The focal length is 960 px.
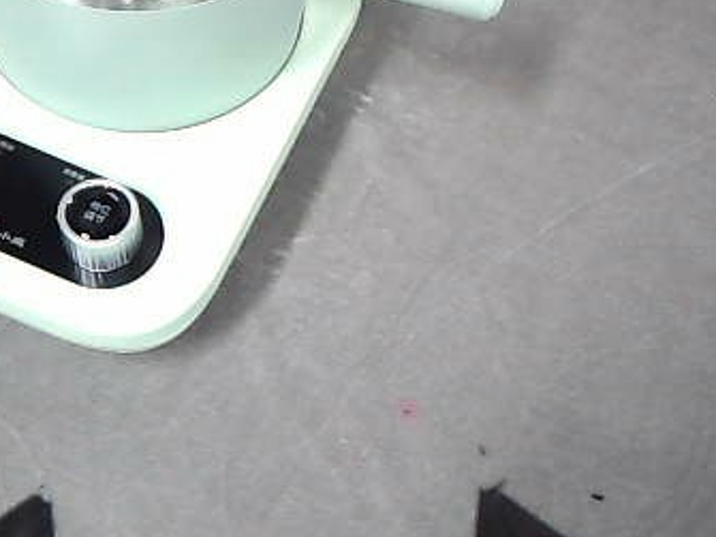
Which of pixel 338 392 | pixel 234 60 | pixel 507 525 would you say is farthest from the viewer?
pixel 338 392

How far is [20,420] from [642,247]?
1.021 ft

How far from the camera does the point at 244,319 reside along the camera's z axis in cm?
44.8

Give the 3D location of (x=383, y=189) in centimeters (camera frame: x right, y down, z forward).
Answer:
(1.3, -4.0, 49.2)

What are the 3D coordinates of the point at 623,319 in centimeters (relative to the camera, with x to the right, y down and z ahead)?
(12.6, 2.5, 47.7)

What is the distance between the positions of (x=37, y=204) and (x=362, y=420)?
171 millimetres

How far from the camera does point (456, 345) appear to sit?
458 millimetres

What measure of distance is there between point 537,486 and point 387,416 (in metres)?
0.071

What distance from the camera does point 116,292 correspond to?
38.3cm

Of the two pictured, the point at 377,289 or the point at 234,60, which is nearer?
the point at 234,60

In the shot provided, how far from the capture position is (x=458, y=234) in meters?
0.486

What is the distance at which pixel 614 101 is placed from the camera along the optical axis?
1.766 feet

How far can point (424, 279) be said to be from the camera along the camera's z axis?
47.2 centimetres

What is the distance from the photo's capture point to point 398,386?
444 mm

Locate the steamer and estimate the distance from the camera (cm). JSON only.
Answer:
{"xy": [139, 20], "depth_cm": 36.0}

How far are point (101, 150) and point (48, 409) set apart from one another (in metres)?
0.116

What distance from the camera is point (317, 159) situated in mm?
495

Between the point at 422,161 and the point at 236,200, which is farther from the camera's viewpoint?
the point at 422,161
